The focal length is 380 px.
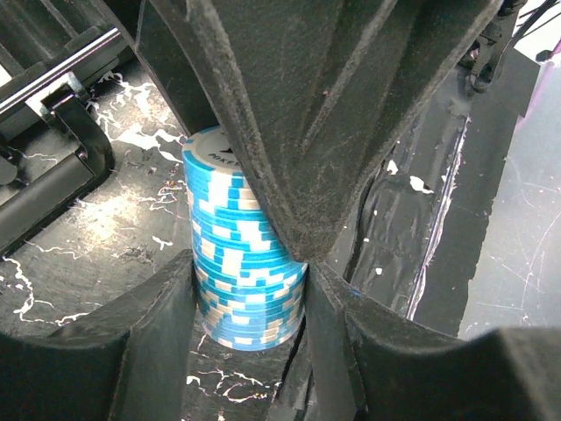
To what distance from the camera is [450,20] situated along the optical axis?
81 millimetres

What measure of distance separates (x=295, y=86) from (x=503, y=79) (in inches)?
16.17

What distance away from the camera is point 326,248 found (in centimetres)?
10.8

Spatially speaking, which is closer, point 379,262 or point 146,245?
point 146,245

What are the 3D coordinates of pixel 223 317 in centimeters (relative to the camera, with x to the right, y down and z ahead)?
(-1.9, 3.5, 12.2)

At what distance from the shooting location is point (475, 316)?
14.54 inches

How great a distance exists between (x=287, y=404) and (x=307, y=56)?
0.996 ft

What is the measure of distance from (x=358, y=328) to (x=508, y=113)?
0.411 m

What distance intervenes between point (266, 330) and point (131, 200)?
0.203 m

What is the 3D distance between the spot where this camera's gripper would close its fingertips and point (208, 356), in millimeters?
180

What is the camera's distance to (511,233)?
390 mm

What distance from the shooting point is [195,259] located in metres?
0.124

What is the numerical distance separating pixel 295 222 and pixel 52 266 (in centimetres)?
24.5

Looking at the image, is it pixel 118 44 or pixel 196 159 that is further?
pixel 118 44

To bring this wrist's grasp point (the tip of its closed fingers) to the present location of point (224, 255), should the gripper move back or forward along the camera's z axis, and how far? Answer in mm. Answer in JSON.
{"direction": "back", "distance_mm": 38}

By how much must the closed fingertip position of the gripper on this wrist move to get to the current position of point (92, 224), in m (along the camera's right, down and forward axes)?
(-0.130, -0.009, 0.129)

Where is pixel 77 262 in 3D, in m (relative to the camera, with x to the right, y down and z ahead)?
(-0.152, 0.039, 0.272)

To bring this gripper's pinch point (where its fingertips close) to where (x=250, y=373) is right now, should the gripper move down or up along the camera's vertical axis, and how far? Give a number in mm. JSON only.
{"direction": "down", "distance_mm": 112}

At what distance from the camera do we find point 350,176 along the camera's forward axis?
0.325ft

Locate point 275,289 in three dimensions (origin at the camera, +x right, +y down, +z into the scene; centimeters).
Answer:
(-0.2, 2.5, 11.7)

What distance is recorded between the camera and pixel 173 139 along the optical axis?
30.1 centimetres

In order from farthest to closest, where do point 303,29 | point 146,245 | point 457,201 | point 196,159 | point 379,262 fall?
1. point 457,201
2. point 379,262
3. point 146,245
4. point 196,159
5. point 303,29

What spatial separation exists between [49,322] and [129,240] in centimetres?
8.1

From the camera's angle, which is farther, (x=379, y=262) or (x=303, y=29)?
(x=379, y=262)

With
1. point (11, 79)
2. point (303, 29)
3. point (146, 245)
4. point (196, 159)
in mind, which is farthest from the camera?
point (146, 245)

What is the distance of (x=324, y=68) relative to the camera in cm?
8.0

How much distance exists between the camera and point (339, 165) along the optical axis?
9.6 cm
